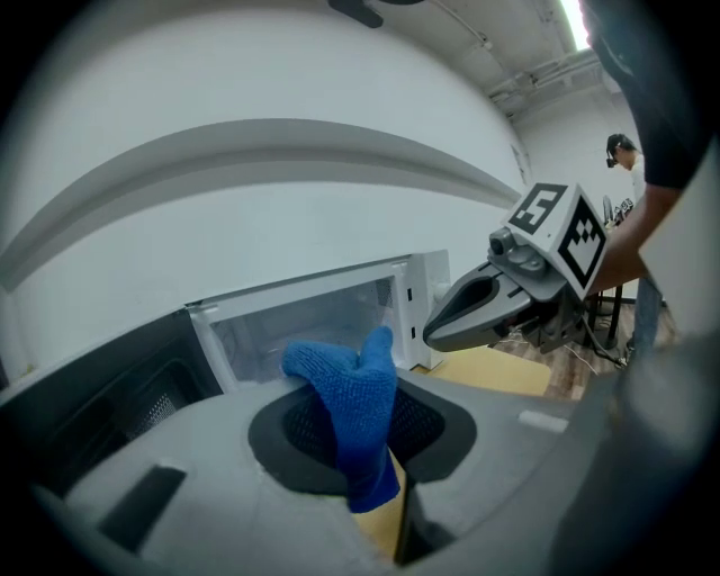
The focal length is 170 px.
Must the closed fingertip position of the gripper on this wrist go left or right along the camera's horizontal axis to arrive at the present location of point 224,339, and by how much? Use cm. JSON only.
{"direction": "left", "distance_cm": 26.9}

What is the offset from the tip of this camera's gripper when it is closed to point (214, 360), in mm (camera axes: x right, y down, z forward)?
(-183, 36, 47)

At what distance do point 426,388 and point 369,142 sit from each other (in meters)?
0.834

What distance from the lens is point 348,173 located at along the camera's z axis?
0.651 metres

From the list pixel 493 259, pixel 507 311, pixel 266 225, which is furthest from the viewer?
pixel 266 225

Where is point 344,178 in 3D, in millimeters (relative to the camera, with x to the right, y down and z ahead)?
(-65, -455, 647)

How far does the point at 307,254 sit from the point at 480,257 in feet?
4.048

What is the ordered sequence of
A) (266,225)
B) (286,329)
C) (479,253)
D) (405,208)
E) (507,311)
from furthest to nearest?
(479,253) > (405,208) > (266,225) > (286,329) > (507,311)

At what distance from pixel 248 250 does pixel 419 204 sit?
826mm

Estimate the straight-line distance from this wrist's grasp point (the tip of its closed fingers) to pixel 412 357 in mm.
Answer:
267

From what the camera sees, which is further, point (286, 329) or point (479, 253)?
point (479, 253)

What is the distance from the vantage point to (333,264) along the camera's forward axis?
65.0cm

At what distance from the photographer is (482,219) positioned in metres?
1.129

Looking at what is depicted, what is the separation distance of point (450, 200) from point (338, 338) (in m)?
1.052

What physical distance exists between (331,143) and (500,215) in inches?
65.08

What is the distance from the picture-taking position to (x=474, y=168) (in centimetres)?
84.1

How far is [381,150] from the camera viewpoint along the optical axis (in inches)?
25.94

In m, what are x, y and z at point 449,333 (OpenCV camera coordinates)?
(0.081, 0.043, 0.141)

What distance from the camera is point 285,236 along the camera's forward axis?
56.8 centimetres

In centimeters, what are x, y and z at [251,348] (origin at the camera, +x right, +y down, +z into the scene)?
(-28.3, 16.3, 38.5)

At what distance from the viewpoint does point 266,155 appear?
0.505 metres

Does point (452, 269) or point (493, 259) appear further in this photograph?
point (452, 269)

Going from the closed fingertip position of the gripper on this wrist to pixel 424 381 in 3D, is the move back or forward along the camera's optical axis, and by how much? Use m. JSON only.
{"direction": "back", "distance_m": 0.034}

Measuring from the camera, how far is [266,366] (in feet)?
1.170

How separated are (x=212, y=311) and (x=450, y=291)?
0.282 m

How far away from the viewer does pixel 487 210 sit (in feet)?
3.871

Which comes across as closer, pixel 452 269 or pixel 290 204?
pixel 290 204
